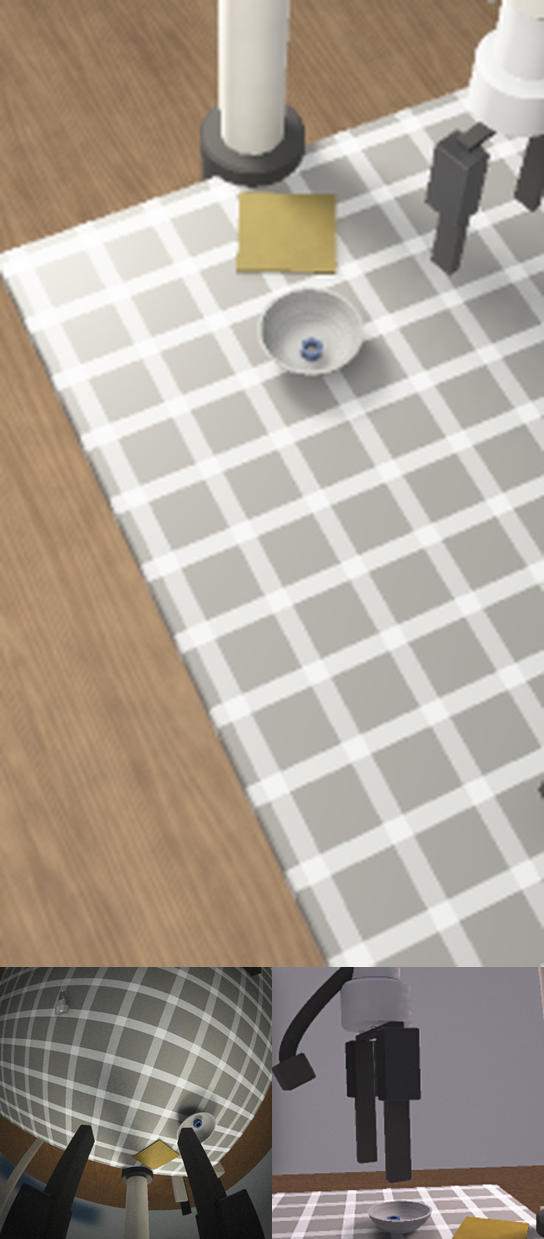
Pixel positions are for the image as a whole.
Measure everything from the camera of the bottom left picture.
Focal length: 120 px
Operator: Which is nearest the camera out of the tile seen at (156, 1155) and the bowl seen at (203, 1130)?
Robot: the bowl
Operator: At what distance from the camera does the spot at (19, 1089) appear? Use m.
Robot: about 0.193 meters
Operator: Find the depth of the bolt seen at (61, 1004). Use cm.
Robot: about 11.4 centimeters
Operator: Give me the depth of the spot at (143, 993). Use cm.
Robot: about 12.4 centimeters
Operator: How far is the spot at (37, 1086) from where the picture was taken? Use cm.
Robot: about 19.0 centimeters
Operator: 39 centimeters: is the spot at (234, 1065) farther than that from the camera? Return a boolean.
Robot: false
